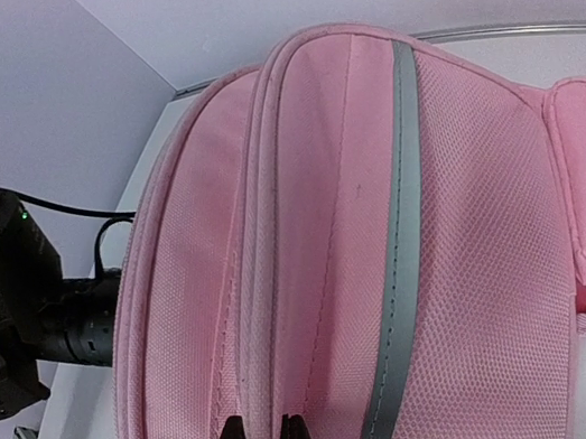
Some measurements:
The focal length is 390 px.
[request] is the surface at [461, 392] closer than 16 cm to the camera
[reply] yep
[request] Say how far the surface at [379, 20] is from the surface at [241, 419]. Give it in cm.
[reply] 53.6 cm
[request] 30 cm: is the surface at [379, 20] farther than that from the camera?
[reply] yep
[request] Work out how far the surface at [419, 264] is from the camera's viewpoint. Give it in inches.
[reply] 5.5 in
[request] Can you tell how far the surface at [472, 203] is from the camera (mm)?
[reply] 146 mm
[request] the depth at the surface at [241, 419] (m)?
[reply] 0.082 m
